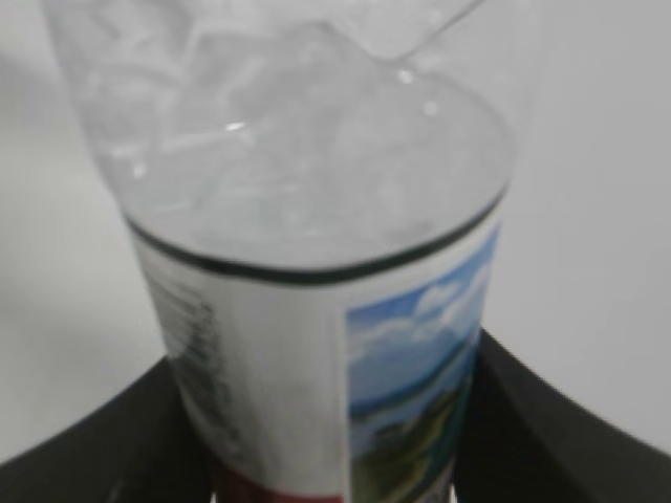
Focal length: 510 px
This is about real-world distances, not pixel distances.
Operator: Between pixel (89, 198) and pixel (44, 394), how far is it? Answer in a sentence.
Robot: Pixel (89, 198) lies at a distance from pixel (44, 394) of about 10 cm.
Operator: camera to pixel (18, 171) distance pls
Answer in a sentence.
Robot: The photo places pixel (18, 171) at a depth of 21 cm.
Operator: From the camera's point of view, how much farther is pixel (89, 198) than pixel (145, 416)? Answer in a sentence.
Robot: The front-to-back separation from pixel (145, 416) back to pixel (89, 198) is 16 cm.
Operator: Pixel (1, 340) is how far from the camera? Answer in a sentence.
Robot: Pixel (1, 340) sits 17 cm from the camera.
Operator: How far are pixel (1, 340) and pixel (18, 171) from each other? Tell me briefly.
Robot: Straight-line distance, pixel (1, 340) to pixel (18, 171): 8 cm.
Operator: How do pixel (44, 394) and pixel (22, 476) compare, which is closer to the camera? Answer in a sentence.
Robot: Of pixel (44, 394) and pixel (22, 476), the shallower in depth is pixel (22, 476).
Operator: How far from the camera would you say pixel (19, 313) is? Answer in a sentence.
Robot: The distance between the lens and pixel (19, 313) is 18 cm.
